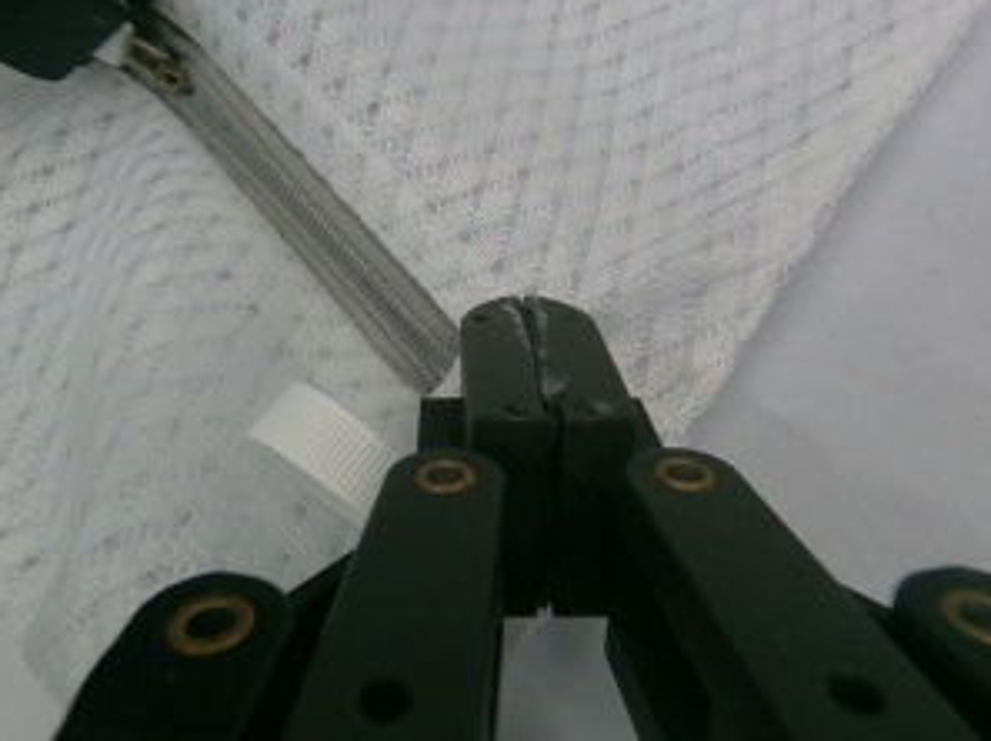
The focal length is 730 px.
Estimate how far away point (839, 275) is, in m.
0.114
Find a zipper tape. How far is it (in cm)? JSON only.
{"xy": [311, 215], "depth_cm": 11.4}
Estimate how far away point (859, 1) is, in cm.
13.2
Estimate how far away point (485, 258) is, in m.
0.108
